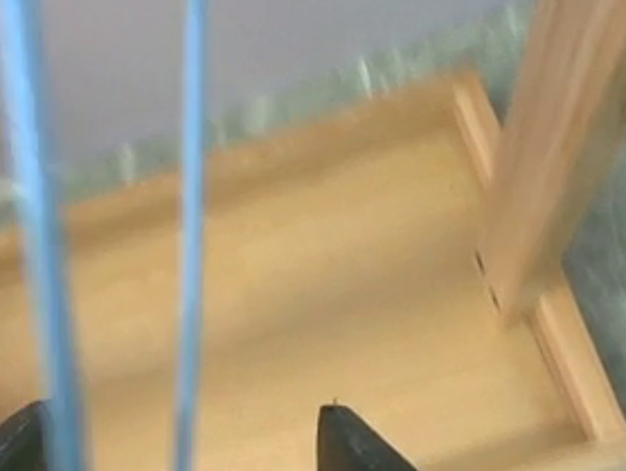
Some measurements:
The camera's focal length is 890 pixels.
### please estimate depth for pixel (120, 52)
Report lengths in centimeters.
~52.7 cm

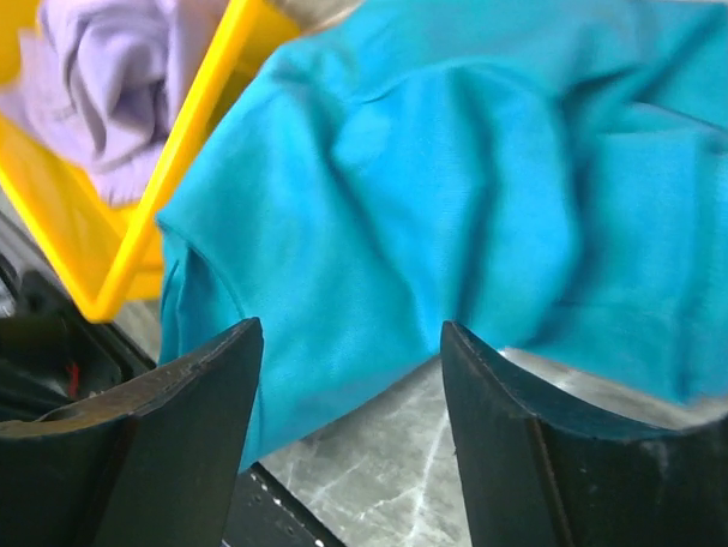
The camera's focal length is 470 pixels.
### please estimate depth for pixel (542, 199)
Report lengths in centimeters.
~17.5 cm

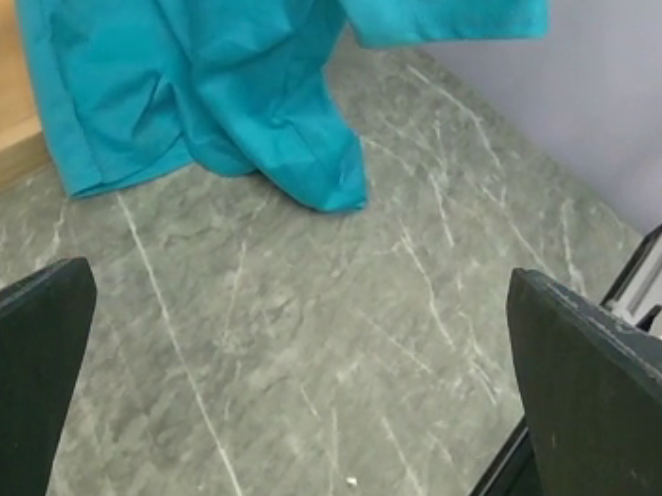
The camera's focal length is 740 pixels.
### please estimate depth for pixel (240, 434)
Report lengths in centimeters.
~53.8 cm

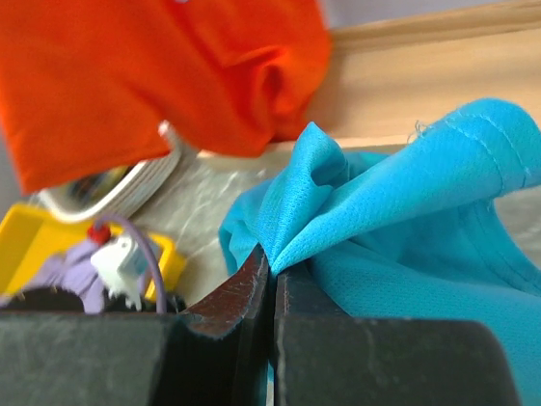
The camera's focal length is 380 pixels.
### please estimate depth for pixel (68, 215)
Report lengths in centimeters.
~59.5 cm

